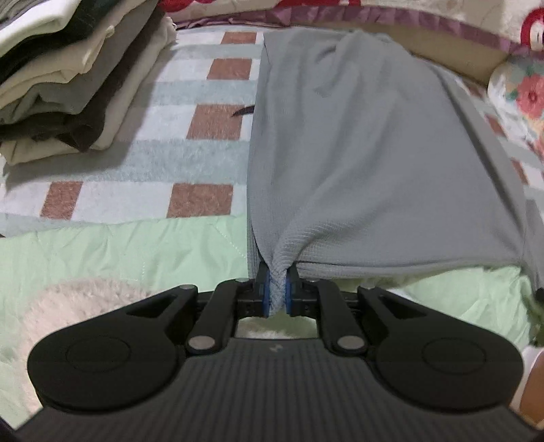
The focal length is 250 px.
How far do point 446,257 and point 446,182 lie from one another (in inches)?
4.44

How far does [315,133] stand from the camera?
278 millimetres

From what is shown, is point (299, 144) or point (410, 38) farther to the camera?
point (410, 38)

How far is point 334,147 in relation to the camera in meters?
0.27

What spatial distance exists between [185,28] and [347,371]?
0.66 meters

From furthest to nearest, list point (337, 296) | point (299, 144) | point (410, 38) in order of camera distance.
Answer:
point (410, 38), point (299, 144), point (337, 296)

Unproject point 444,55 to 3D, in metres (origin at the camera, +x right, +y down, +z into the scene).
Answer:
(0.460, -0.420, 0.477)

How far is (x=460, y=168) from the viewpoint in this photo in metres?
0.28

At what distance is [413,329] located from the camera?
61mm

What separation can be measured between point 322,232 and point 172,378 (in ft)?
0.54

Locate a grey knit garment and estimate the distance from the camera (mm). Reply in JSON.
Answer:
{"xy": [357, 143], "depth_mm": 272}

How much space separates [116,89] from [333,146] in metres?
0.30

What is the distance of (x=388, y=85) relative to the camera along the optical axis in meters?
0.33

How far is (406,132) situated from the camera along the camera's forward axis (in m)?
0.30

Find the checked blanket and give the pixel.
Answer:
(190,156)

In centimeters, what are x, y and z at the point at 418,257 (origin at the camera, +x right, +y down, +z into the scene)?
(13.3, 4.4, 20.6)

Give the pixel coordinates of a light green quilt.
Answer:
(136, 252)

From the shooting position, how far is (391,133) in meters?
0.29

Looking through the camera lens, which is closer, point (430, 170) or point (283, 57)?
point (430, 170)

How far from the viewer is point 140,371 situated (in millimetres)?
46
